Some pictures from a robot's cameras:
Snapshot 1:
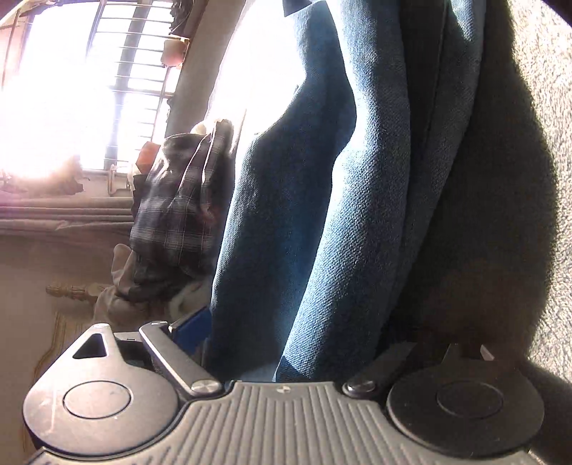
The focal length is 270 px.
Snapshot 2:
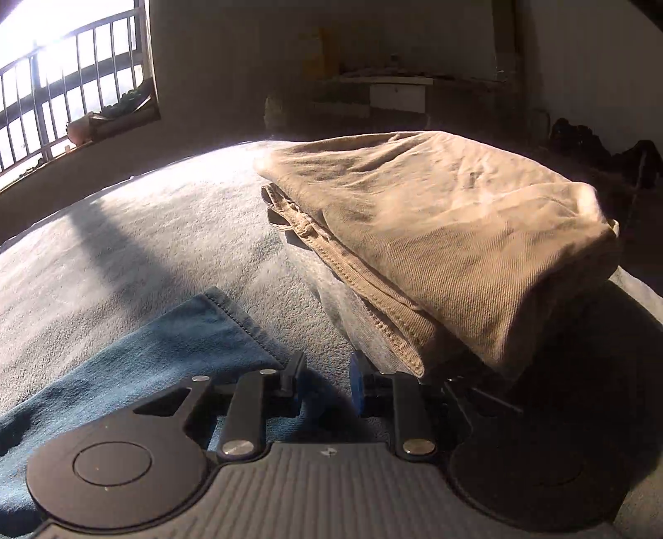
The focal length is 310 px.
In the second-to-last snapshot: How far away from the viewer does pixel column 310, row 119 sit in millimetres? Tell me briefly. 129 mm or so.
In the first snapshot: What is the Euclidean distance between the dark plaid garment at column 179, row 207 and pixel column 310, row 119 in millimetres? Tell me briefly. I get 319 mm.
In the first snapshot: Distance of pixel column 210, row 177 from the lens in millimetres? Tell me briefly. The depth is 389 mm.
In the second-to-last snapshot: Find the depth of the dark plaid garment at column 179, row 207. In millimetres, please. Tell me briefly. Approximately 392 mm.
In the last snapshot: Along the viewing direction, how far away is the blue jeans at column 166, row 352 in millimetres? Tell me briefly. About 176 mm.
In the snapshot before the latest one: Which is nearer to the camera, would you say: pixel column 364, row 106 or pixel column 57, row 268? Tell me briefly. pixel column 364, row 106
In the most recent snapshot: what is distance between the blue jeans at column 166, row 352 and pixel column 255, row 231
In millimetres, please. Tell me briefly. They're about 176 mm apart.
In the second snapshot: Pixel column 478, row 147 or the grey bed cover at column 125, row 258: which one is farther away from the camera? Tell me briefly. The grey bed cover at column 125, row 258 is further away.
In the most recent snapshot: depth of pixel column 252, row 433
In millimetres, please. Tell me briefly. I'd estimate 61 mm.
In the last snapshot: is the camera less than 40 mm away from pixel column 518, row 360 nope
